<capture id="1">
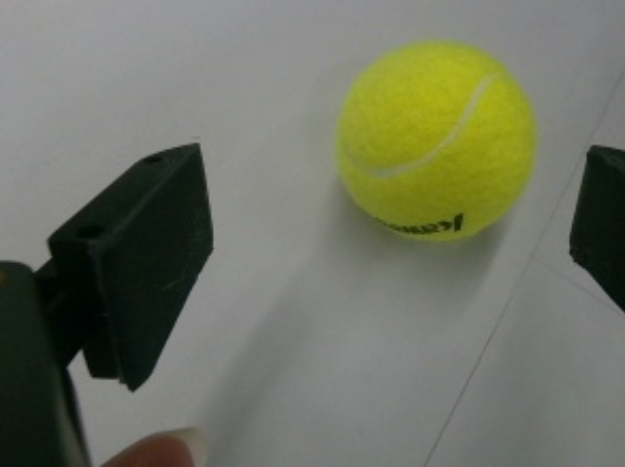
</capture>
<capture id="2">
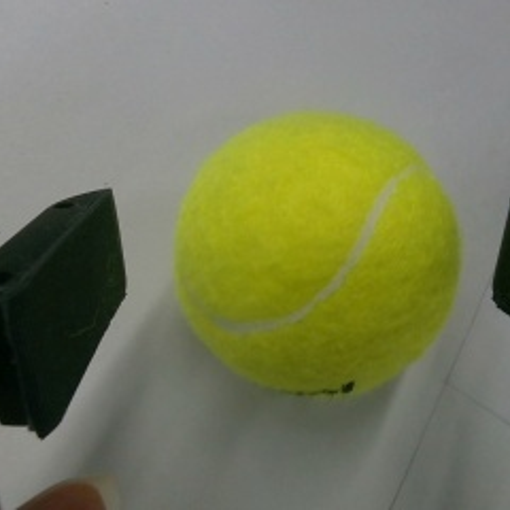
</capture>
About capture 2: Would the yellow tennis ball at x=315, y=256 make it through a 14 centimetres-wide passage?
Yep
